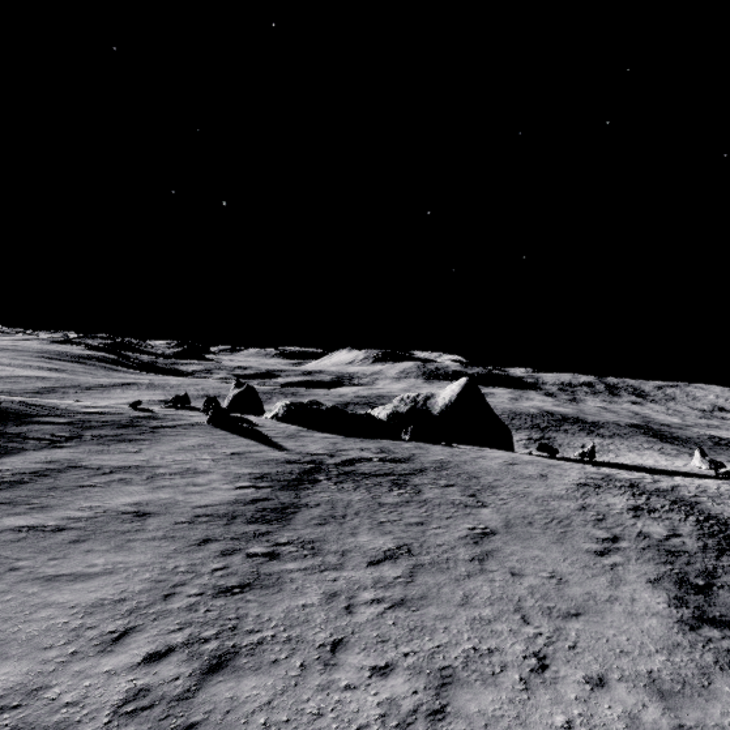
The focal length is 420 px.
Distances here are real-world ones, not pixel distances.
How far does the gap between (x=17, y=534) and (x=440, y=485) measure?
15.6 m

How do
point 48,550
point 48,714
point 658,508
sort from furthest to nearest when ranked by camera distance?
point 658,508, point 48,550, point 48,714

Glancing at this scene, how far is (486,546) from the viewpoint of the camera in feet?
44.5

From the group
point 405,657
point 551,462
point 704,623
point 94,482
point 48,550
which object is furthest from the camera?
point 551,462

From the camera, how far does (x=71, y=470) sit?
17.1 m

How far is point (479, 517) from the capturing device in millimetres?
16110

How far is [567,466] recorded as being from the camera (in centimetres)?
2828

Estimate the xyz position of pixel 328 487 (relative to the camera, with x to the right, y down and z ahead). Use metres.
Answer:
(-1.56, 5.41, 18.05)

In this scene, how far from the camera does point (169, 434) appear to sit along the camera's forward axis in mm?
24035

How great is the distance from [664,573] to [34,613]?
54.1ft

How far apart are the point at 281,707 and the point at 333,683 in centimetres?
99

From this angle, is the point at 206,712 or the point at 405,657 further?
the point at 405,657

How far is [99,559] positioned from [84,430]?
578 inches

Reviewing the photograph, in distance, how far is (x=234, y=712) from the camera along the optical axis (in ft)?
21.5

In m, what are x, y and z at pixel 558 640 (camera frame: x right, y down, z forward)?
(4.23, 6.06, 8.92)

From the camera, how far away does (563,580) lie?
1164 cm

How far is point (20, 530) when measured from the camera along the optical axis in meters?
12.0

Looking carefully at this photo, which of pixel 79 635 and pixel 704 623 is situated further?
pixel 704 623

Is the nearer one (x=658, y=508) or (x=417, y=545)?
(x=417, y=545)

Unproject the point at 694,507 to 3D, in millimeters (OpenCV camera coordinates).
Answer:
(16057, 7035, 19855)

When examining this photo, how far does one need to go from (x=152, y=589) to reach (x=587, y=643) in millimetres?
9851

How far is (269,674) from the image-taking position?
24.3ft

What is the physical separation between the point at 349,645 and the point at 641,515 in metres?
15.8
